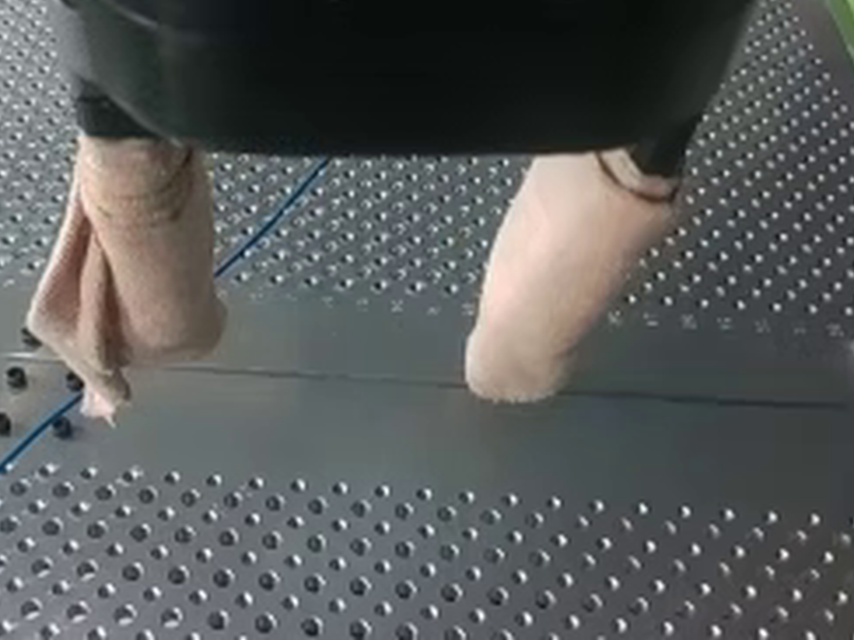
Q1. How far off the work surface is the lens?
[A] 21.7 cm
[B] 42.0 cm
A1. B

